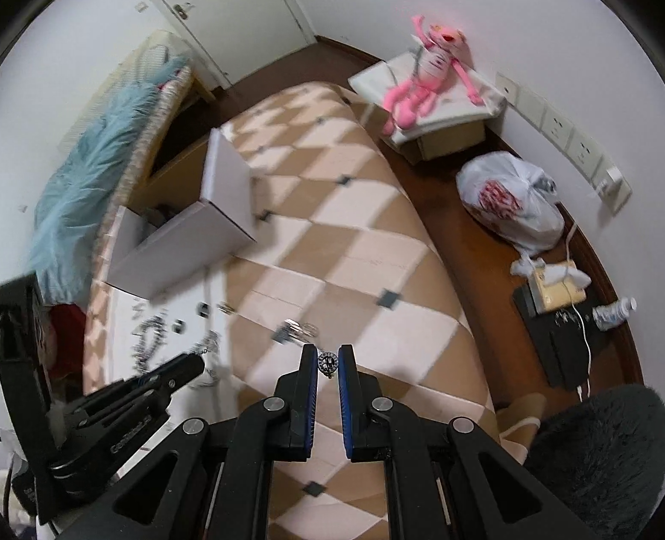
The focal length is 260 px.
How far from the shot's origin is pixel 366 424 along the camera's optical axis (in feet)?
0.225

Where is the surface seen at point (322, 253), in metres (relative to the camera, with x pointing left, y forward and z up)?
(0.008, 0.210, 0.013)

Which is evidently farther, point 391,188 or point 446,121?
point 446,121

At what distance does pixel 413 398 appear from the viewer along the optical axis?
14.4 cm

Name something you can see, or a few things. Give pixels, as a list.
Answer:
- small round charm [328,363]

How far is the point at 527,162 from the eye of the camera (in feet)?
1.507

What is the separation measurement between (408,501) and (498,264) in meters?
0.662

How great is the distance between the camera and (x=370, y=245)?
19.8 centimetres

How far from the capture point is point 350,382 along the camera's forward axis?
87 millimetres

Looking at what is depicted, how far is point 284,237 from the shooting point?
0.757 ft

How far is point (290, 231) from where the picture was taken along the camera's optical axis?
0.231m

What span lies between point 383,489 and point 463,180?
68.2 cm

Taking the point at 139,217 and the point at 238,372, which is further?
the point at 139,217

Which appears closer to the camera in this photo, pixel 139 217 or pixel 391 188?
pixel 391 188

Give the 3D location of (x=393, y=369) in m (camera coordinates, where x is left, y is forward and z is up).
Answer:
(-0.039, 0.156, -0.063)

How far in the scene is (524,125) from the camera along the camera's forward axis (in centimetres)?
47.3

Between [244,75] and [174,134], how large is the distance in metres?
0.814

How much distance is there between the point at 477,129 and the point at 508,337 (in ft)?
1.869
